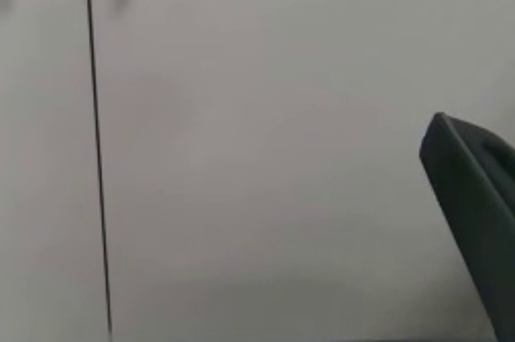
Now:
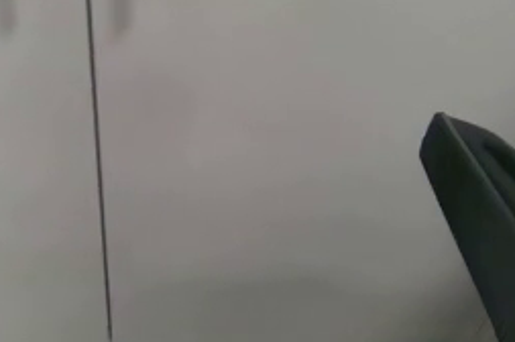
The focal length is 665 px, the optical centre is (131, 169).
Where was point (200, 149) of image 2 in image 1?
[201, 133]
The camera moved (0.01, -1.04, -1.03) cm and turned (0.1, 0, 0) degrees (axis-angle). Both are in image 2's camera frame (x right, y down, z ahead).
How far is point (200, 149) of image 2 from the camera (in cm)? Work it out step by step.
Same point in image 1: (201, 133)
Lens distortion: small
With the camera's turn undone = (201, 133) rotated by (-0.1, 0, 0) degrees = (201, 134)
Disparity in y = 134 − 149 = -15 px
Pixels from centre = 134 − 169 = -35 px
Depth = (focal length × move down − pixels from centre × move ahead) / disparity = (665 × (-1.04) − (-35) × (-1.03)) / (-15) = (-691.6 − 36.05) / (-15) = -727.65 / (-15) = 48.5 cm
